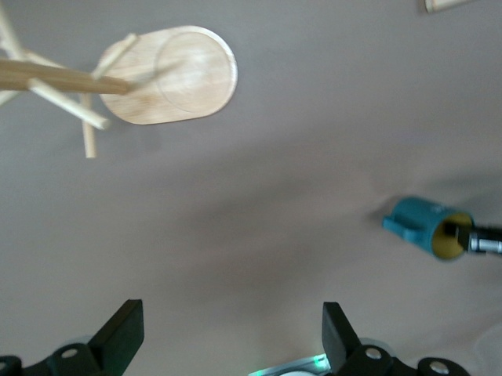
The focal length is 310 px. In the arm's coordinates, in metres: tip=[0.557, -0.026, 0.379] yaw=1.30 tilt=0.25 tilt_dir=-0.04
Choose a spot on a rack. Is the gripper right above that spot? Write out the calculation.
Rack: pixel (169, 74)
Where the gripper would land: (234, 156)
Error right in the image ≈ -0.097 m
Error up in the image ≈ 0.136 m
Image right, in the arm's axes = (cos(yaw), sin(yaw)) = (cos(1.30), sin(1.30)) = (0.267, 0.964)
Image up, in the arm's axes = (-sin(yaw), cos(yaw)) = (-0.964, 0.267)
Move = error right * image right + error up * image up = -0.097 * (0.267, 0.964) + 0.136 * (-0.964, 0.267) = (-0.157, -0.057) m
Goal = tip + move = (0.557, -0.026) + (-0.157, -0.057) = (0.400, -0.083) m
Distance to move = sqrt((-0.157)^2 + (-0.057)^2) = 0.167 m
Lined up (within 0.02 m)? 0.167 >= 0.02, so no
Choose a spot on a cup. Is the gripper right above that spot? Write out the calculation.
Cup: pixel (427, 226)
Where the gripper would land: (234, 156)
Error right in the image ≈ 0.287 m
Error up in the image ≈ -0.087 m
Image right, in the arm's axes = (cos(yaw), sin(yaw)) = (cos(1.30), sin(1.30)) = (0.267, 0.964)
Image up, in the arm's axes = (-sin(yaw), cos(yaw)) = (-0.964, 0.267)
Move = error right * image right + error up * image up = 0.287 * (0.267, 0.964) + (-0.087) * (-0.964, 0.267) = (0.160, 0.253) m
Goal = tip + move = (0.557, -0.026) + (0.160, 0.253) = (0.717, 0.227) m
Distance to move = sqrt(0.160^2 + 0.253^2) = 0.299 m
Lined up (within 0.02 m)? 0.299 >= 0.02, so no
